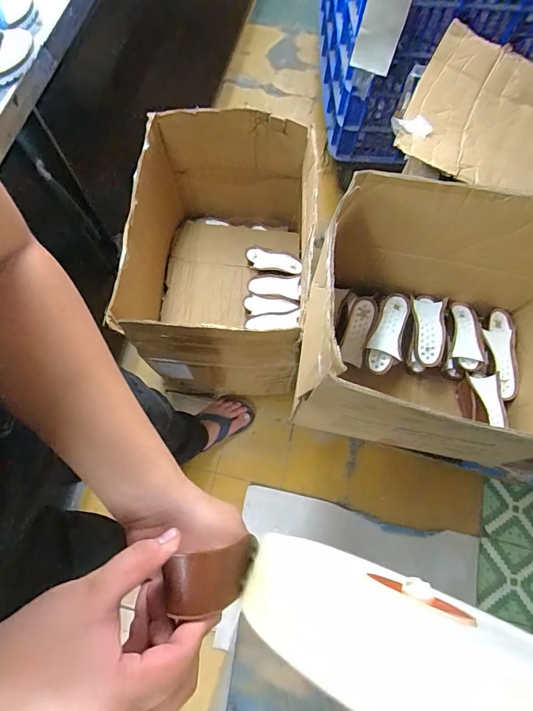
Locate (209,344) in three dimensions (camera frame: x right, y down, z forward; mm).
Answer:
(-130, -25, 914)

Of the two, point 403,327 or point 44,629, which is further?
point 403,327

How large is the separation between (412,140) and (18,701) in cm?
101.7

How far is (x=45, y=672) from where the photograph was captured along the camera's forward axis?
0.798ft

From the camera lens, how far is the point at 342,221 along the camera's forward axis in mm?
823

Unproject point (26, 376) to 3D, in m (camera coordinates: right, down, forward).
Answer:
(-0.193, 0.016, 0.318)

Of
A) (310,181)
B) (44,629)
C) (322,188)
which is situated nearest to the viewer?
(44,629)

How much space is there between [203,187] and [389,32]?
0.661m

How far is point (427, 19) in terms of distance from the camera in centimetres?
103.4

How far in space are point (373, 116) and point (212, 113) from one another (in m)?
0.550

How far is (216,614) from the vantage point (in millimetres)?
309

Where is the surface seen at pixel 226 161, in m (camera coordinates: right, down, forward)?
(-0.124, -0.601, 1.225)

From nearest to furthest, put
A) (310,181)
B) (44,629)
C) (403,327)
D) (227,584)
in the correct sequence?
(44,629), (227,584), (403,327), (310,181)

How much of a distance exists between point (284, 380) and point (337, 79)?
3.493 feet

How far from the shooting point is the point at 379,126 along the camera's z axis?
1299mm

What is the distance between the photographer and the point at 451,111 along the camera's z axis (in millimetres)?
923

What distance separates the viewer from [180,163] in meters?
1.172

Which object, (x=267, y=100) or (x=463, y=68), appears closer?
(x=463, y=68)

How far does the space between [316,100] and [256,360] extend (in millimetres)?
1455

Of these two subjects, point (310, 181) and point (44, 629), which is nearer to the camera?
point (44, 629)

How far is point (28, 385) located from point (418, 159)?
831 mm

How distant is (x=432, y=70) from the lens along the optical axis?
96.1 cm

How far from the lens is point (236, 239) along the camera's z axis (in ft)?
4.490
